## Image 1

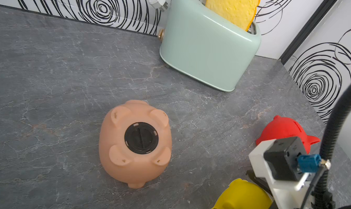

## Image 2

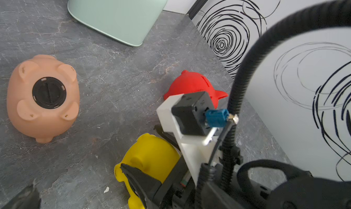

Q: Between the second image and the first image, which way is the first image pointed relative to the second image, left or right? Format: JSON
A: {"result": "left"}
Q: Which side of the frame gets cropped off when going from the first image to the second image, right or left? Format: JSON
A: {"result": "left"}
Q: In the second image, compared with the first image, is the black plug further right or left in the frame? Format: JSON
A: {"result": "left"}
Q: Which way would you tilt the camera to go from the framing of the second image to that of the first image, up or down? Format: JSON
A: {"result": "up"}
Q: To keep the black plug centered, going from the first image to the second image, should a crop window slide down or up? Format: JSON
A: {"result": "up"}
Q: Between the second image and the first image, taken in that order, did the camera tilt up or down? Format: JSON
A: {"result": "up"}
